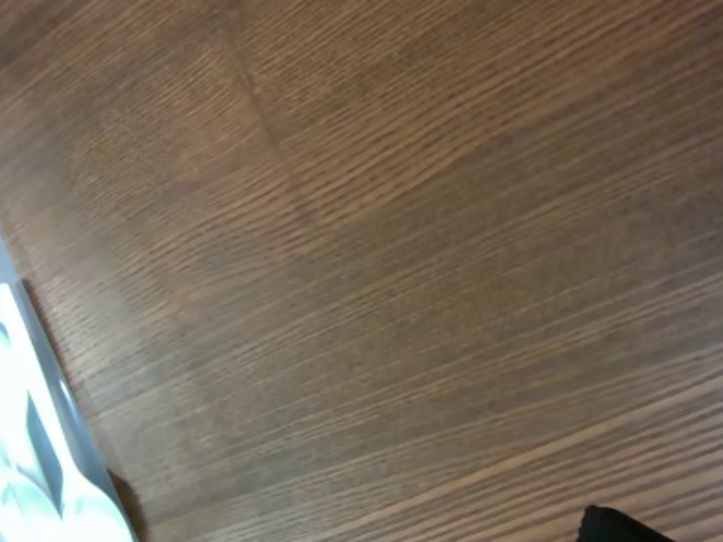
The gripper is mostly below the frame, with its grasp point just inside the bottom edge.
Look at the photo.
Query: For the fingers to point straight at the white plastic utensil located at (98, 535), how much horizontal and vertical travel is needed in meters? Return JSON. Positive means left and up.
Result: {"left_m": 0.098, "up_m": -0.163}
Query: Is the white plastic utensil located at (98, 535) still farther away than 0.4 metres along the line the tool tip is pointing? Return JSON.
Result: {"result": false}
